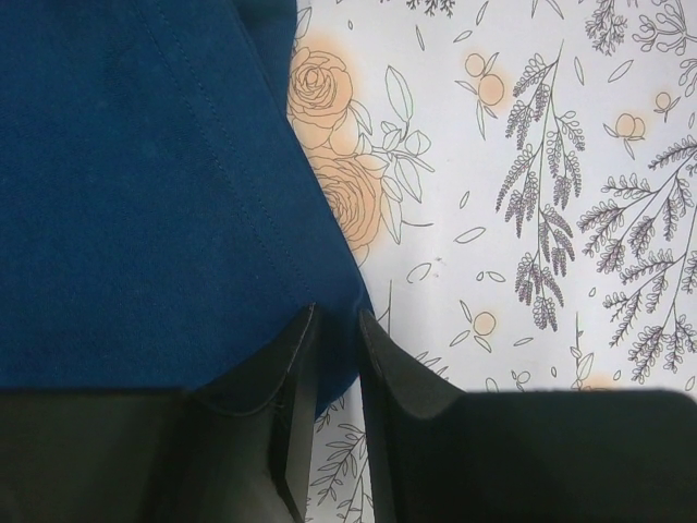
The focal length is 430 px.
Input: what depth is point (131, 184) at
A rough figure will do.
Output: About 14 centimeters.
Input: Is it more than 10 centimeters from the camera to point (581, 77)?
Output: Yes.
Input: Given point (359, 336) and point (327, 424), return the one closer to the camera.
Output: Point (359, 336).
